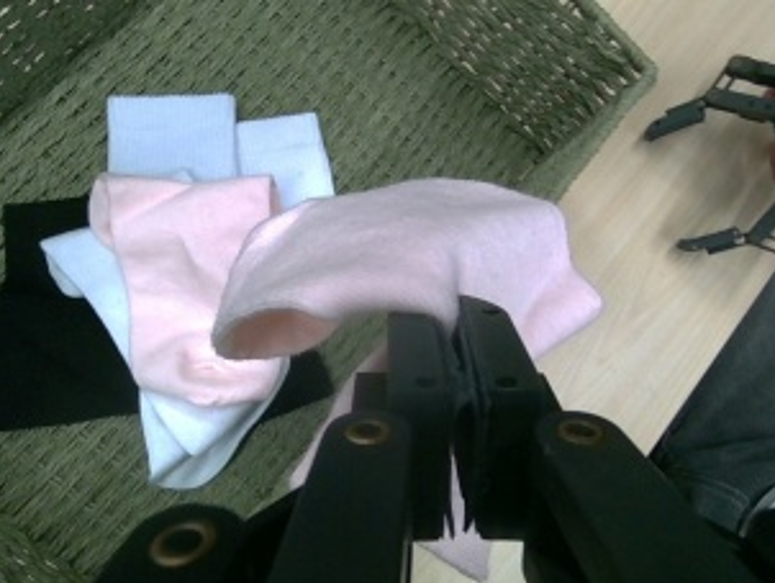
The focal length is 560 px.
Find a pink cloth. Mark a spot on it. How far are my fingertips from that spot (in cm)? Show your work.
Where the fingertips would meet: pixel (437, 345), depth ≈ 11.4 cm
Pink cloth: pixel (173, 224), depth ≈ 27.4 cm
Ahead = object depth − fingertip depth = 27.4 − 11.4 = 16.0 cm
Right of the fingertips ≈ -11.7 cm
Down from the fingertips ≈ -4.9 cm
Distance = √(ahead² + right² + down²) = √(16.0² + (-11.7)² + (-4.9)²) = 20.4 cm
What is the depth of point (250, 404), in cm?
28.5
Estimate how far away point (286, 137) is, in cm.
32.9
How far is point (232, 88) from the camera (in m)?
0.334
